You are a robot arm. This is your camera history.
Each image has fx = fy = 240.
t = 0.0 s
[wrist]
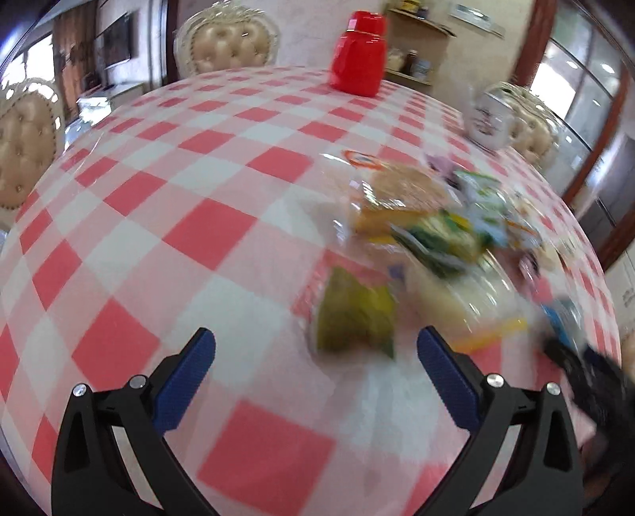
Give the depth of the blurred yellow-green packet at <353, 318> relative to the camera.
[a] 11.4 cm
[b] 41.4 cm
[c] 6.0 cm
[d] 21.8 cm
[a] 11.4 cm
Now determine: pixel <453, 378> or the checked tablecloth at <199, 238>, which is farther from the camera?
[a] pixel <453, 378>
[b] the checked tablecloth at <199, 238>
[b] the checked tablecloth at <199, 238>
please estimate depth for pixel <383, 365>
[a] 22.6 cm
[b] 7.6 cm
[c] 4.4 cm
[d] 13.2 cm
[d] 13.2 cm
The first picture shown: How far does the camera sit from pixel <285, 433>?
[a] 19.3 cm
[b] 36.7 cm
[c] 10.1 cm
[c] 10.1 cm
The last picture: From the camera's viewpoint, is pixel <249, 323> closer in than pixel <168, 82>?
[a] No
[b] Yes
[b] Yes
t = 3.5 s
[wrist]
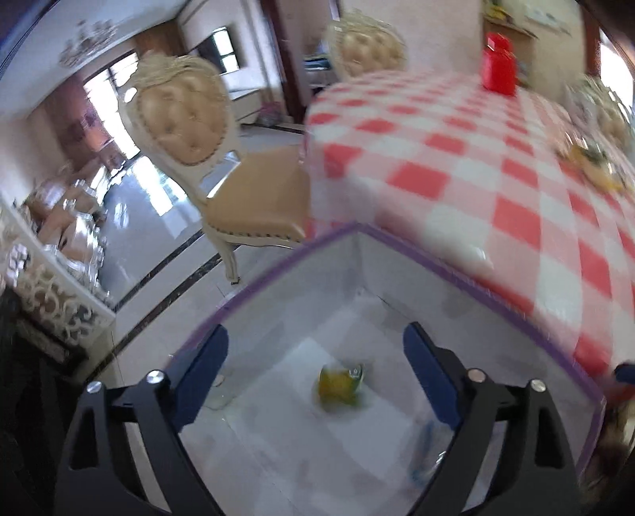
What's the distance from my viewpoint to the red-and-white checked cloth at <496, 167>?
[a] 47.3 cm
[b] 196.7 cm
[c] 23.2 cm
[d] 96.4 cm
[c] 23.2 cm
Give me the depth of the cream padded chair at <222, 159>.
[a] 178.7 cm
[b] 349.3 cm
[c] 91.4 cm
[c] 91.4 cm
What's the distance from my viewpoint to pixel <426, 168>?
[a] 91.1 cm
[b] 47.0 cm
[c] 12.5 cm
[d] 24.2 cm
[d] 24.2 cm
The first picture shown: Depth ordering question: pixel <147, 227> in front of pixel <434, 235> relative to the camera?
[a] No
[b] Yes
[a] No
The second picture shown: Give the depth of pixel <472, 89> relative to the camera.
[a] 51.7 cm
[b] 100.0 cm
[a] 51.7 cm
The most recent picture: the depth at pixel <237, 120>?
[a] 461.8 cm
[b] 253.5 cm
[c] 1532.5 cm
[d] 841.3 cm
[b] 253.5 cm
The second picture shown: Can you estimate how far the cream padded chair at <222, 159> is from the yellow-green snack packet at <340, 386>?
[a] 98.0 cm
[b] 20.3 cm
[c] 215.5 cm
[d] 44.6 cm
[a] 98.0 cm
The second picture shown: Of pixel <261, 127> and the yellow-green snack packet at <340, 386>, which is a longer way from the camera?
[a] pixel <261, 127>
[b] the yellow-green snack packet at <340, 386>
[a] pixel <261, 127>
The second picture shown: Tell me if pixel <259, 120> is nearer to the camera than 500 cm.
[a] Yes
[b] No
[a] Yes
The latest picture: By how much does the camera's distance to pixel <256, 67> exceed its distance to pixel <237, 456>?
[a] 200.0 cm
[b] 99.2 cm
[a] 200.0 cm
